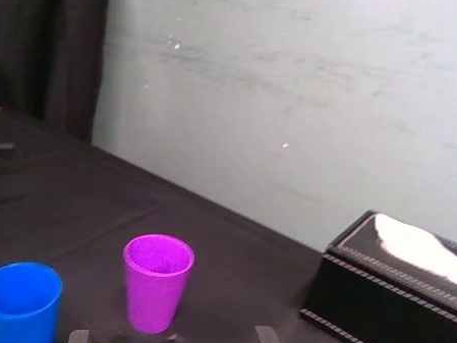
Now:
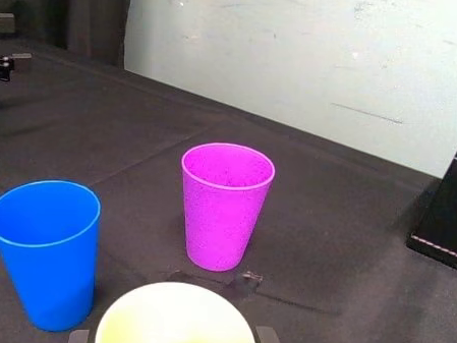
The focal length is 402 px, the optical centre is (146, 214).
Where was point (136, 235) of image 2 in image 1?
[90, 301]
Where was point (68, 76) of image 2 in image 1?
[42, 149]
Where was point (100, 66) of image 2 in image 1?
[71, 140]
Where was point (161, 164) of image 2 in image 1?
[115, 238]
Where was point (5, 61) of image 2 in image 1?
out of view
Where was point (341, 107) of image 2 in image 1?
[275, 186]
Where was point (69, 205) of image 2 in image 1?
[38, 281]
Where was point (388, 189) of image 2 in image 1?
[293, 268]
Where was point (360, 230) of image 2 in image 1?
[266, 302]
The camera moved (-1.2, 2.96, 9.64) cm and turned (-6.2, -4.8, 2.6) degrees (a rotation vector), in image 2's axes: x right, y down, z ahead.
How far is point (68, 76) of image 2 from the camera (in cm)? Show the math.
Same point in image 1: (42, 149)
Lens distortion: small
Corrected for the turn = (42, 149) rotated by (6.2, 4.8, -2.6) degrees = (71, 109)
Shift in y = 109 − 76 = 33 px
Pixels from centre = 109 − 214 = -105 px
Depth = (focal length × move down − pixels from centre × move ahead) ÷ shift = (402 × 2.96 − (-105) × 9.64) ÷ 33 = (1189.92 − (-1012.2)) ÷ 33 = 2202.12 ÷ 33 = 66.7 cm
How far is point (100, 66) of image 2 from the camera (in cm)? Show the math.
Same point in image 1: (71, 140)
Lens distortion: small
Corrected for the turn = (71, 140) rotated by (6.2, 4.8, -2.6) degrees = (100, 98)
Shift in y = 98 − 66 = 32 px
Pixels from centre = 98 − 214 = -116 px
Depth = (focal length × move down − pixels from centre × move ahead) ÷ shift = (402 × 2.96 − (-116) × 9.64) ÷ 32 = (1189.92 − (-1118.24)) ÷ 32 = 2308.16 ÷ 32 = 72.1 cm
